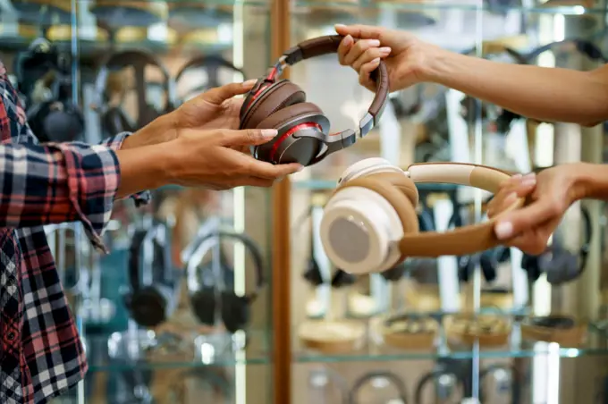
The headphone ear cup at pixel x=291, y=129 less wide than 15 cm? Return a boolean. true
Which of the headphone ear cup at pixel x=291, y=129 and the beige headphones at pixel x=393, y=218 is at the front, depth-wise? beige headphones
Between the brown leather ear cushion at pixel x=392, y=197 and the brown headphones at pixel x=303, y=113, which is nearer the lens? brown leather ear cushion
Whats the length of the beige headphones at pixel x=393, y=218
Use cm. 18.0
